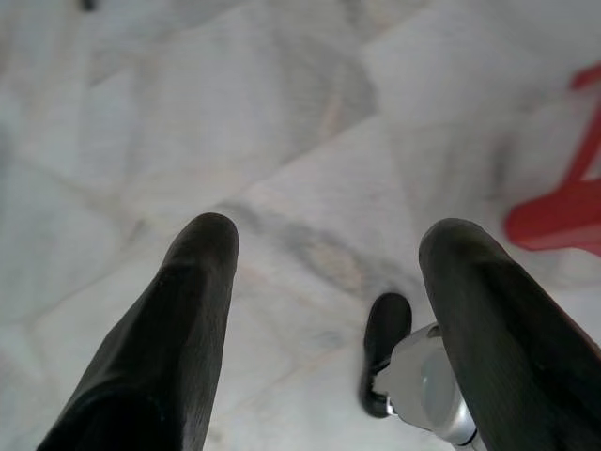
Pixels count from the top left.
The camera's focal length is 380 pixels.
- Between the surface at (38, 59) and the surface at (268, 433), which is at greater depth?
- The surface at (38, 59).
- Between the surface at (94, 141) and the surface at (286, 205), which is at greater depth?
- The surface at (94, 141).
- Find the distance between the surface at (299, 194) and the camera. A rough figure will do. Say it as you would aloud.
- Sixty-seven centimetres.
